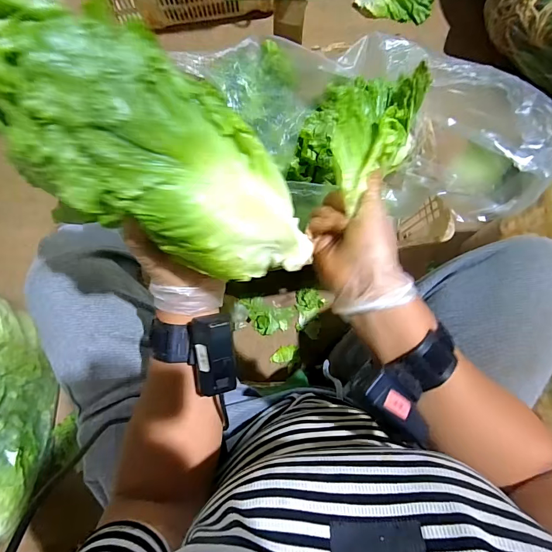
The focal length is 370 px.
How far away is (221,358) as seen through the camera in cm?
30.9

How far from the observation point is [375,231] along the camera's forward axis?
0.996ft

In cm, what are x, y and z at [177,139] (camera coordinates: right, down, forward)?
(-6.0, -8.4, 22.6)

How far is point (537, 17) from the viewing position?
69.1cm

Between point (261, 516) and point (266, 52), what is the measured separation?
0.563 m

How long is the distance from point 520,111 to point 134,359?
1.551 ft

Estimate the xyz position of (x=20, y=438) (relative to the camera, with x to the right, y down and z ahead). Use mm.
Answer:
(-439, 280, 629)

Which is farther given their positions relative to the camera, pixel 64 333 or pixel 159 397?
pixel 64 333

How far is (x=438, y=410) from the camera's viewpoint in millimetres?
298

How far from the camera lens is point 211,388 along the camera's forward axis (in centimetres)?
31.6

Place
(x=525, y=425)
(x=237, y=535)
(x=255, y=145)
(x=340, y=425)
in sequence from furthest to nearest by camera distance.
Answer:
(x=340, y=425), (x=525, y=425), (x=255, y=145), (x=237, y=535)

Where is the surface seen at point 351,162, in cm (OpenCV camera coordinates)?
(6.7, -10.1, 32.7)

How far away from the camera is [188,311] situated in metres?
0.331

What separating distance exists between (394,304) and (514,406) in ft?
0.457

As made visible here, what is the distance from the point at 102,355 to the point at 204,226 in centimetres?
24.5

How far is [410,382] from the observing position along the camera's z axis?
29.2 cm

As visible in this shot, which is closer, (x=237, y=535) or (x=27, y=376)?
(x=237, y=535)

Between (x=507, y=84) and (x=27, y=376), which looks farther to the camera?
(x=27, y=376)

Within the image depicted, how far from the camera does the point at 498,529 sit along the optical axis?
19.2cm

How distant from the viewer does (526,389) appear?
0.403 m

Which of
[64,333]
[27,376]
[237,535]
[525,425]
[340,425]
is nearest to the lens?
[237,535]

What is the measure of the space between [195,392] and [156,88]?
25.0cm

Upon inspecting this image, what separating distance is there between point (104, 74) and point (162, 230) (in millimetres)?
92
